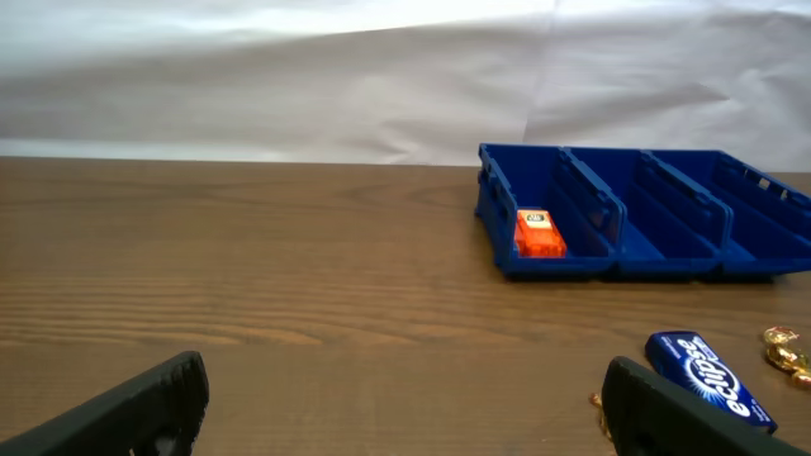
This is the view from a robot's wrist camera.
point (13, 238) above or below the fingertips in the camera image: Above.
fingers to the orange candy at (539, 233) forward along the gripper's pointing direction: 11.6 inches.
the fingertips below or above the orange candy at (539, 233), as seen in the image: Below.
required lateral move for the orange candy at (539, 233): Right.
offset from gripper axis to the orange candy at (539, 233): Right: 4.7 inches; down: 4.3 inches.
